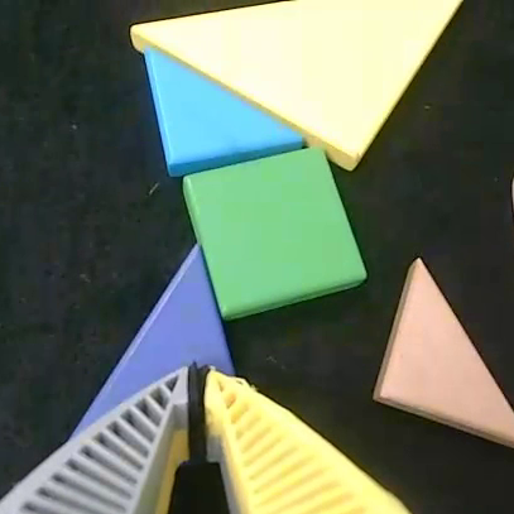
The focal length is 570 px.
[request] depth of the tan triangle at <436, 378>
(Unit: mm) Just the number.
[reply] 127
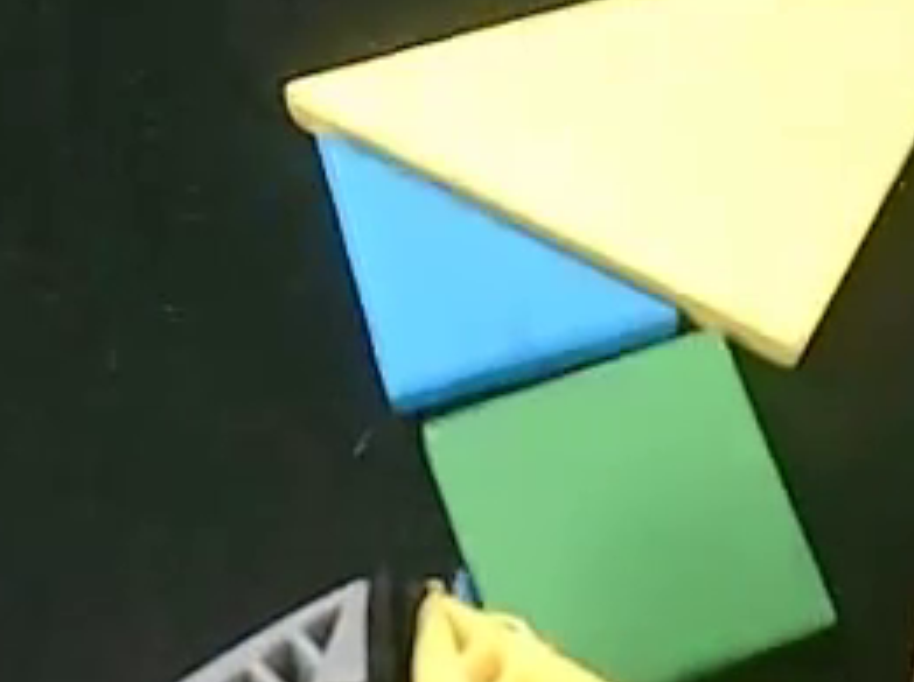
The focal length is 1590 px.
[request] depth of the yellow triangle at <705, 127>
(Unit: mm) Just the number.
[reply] 186
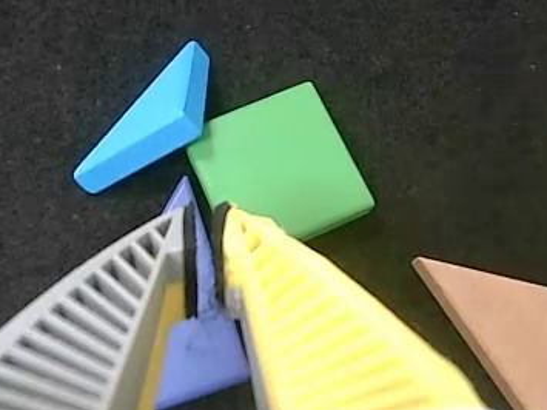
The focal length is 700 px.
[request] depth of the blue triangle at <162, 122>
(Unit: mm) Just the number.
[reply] 162
